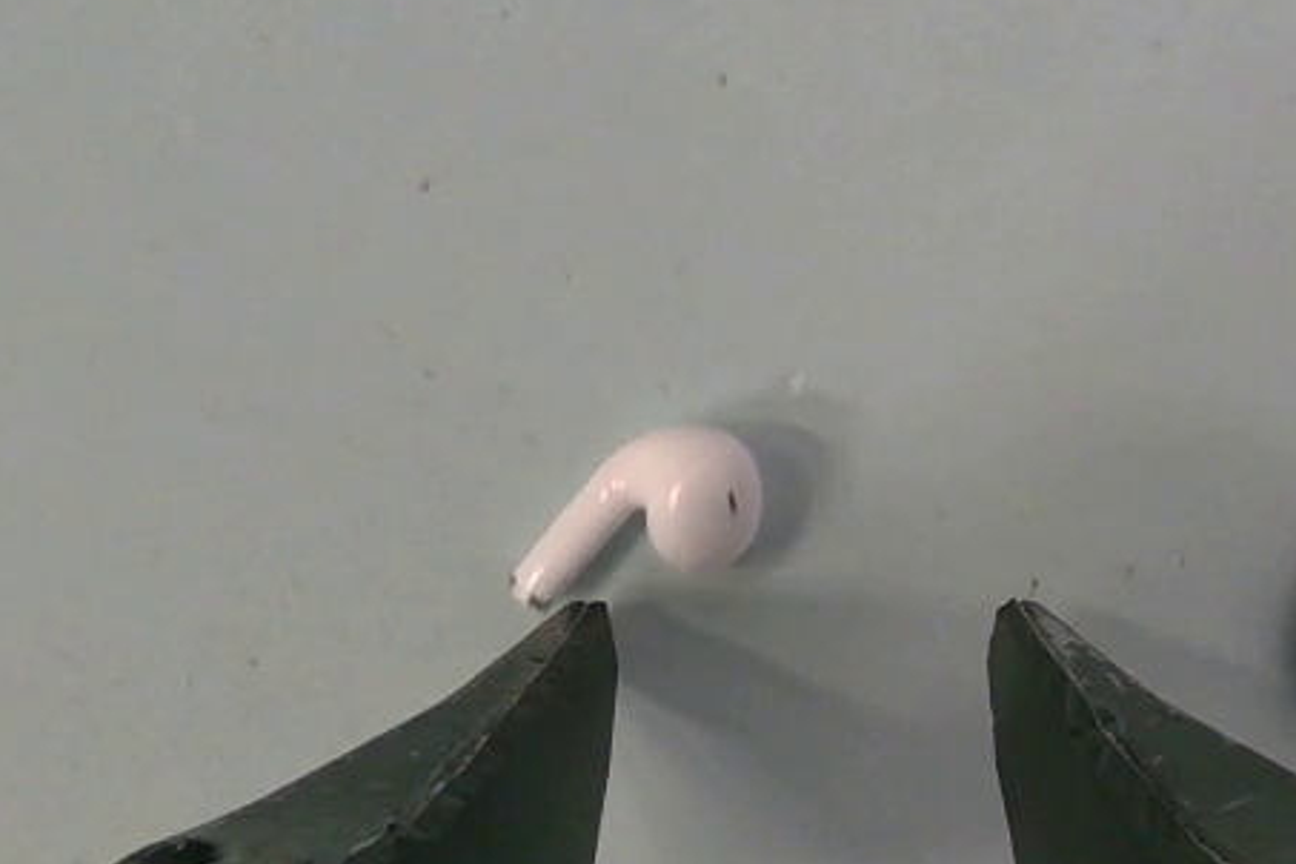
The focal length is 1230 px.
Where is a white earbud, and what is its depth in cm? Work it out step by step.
Location: (682, 473)
Opposite edges: (548, 531), (760, 484)
Size in the image = sqrt((760 - 548)^2 + (531 - 484)^2) = 217 px
Real size ≈ 2.6 cm
Depth = focal length * real size / size in the image = 1230 * 2.6 / 217 = 14.7 cm
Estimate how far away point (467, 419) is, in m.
0.146
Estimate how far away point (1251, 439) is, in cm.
17.0
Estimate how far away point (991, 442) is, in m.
0.161
